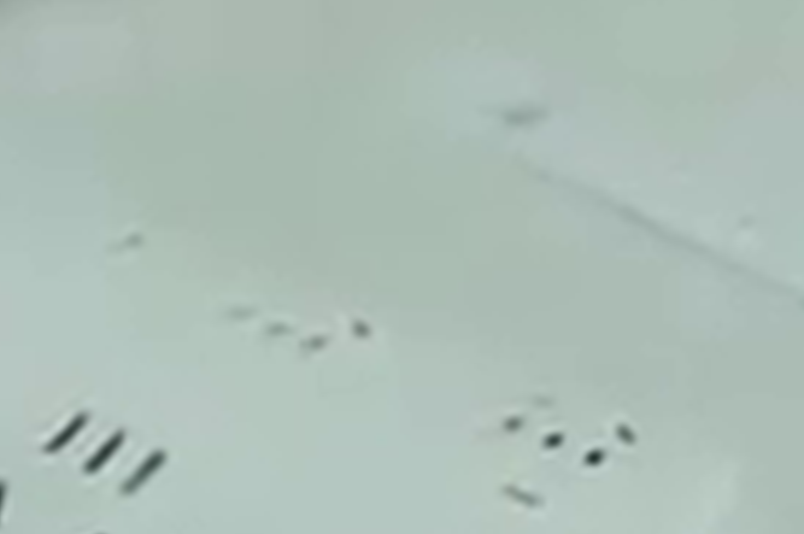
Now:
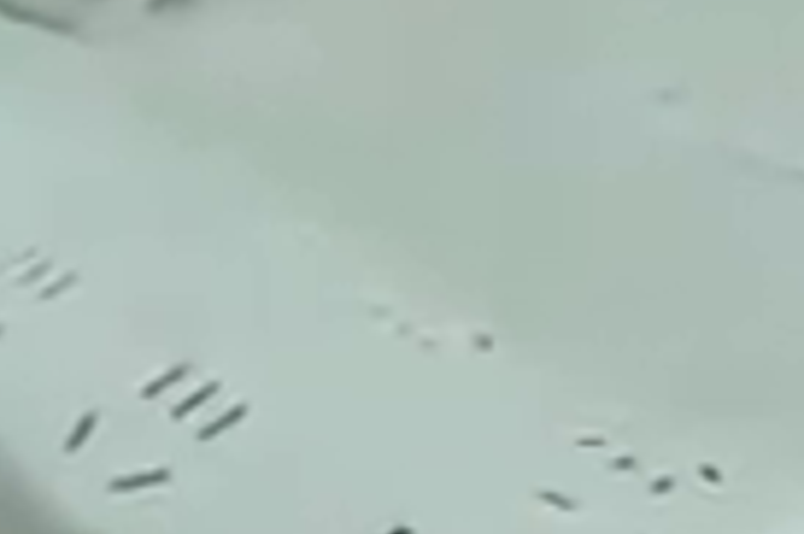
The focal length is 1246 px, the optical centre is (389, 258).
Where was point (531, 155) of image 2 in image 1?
[306, 198]
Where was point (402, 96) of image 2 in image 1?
[178, 119]
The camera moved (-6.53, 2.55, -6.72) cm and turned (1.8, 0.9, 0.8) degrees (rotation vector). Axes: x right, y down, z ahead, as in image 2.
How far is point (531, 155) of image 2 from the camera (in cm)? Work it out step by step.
In image 1: (306, 198)
Lens distortion: small
Without the rotation = (306, 198) rotated by (-1.8, -0.9, -0.8) degrees = (286, 238)
Parallax in x = 286 - 531 = -245 px
Pixels from centre = 286 - 389 = -103 px
Depth = (focal length * move right - pixels from centre * move ahead) / parallax = (1246 * (-6.53) - (-103) * (-6.72)) / (-245) = (-8136.38 - 692.16) / (-245) = -8828.54 / (-245) = 36.0 cm
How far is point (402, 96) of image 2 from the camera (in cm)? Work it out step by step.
In image 1: (178, 119)
Lens distortion: small
Without the rotation = (178, 119) rotated by (-1.8, -0.9, -0.8) degrees = (157, 161)
Parallax in x = 157 - 402 = -245 px
Pixels from centre = 157 - 389 = -232 px
Depth = (focal length * move right - pixels from centre * move ahead) / parallax = (1246 * (-6.53) - (-232) * (-6.72)) / (-245) = (-8136.38 - 1559.04) / (-245) = -9695.42 / (-245) = 39.6 cm
